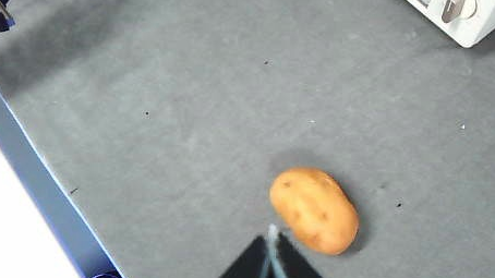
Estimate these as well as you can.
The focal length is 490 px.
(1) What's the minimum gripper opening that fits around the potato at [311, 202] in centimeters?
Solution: 5.7 cm
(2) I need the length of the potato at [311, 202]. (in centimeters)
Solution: 8.9 cm
